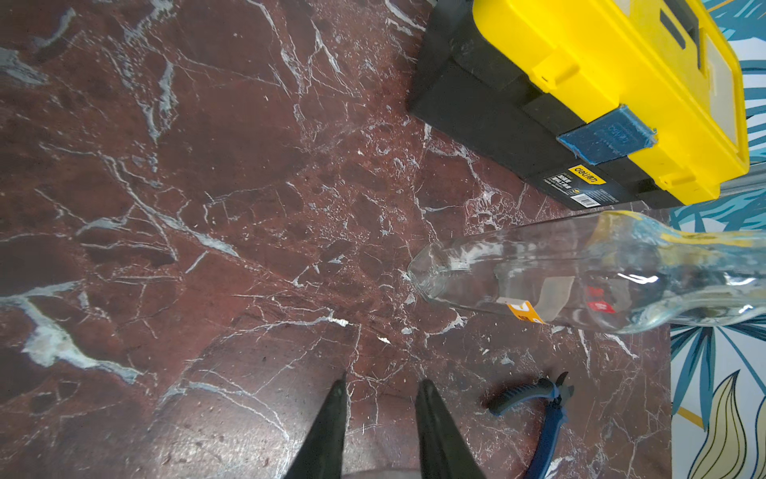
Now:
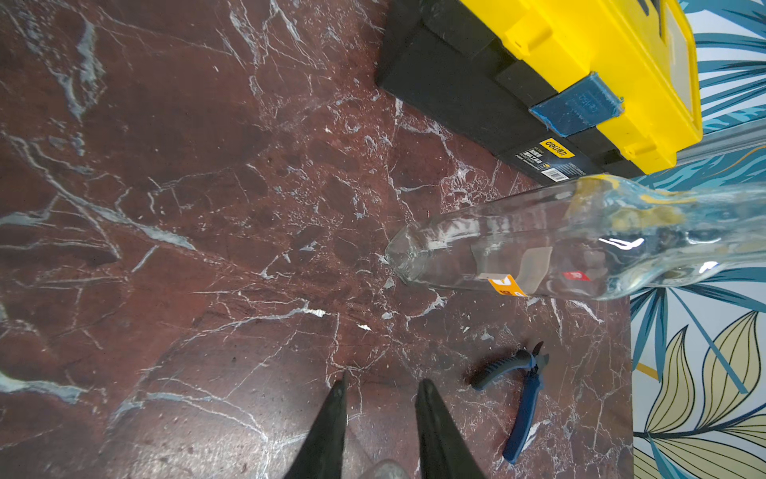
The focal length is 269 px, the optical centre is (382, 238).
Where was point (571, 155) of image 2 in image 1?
[602, 181]
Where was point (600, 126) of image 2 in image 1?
[631, 156]
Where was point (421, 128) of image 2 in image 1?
[448, 151]
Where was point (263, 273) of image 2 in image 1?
[295, 282]
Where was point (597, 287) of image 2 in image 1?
[618, 321]
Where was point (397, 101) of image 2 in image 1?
[426, 126]
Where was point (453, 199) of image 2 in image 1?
[477, 221]
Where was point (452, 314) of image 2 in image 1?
[472, 335]
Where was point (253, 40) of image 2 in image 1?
[299, 72]
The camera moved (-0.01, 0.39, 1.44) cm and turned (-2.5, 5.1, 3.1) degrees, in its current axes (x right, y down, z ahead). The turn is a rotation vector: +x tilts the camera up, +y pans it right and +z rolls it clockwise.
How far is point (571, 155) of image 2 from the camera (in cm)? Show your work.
In image 1: (602, 181)
Lens distortion: small
Without the rotation = (602, 181) rotated by (2.5, -5.1, -3.1) degrees = (563, 162)
Disparity in x = 563 - 571 = -8 px, too small to triangulate
Estimated depth ≈ 34.8 cm
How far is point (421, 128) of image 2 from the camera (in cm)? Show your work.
In image 1: (448, 151)
Lens distortion: small
Without the rotation = (448, 151) rotated by (2.5, -5.1, -3.1) degrees = (419, 137)
Disparity in y = 137 - 128 = 9 px, too small to triangulate
Estimated depth ≈ 33.4 cm
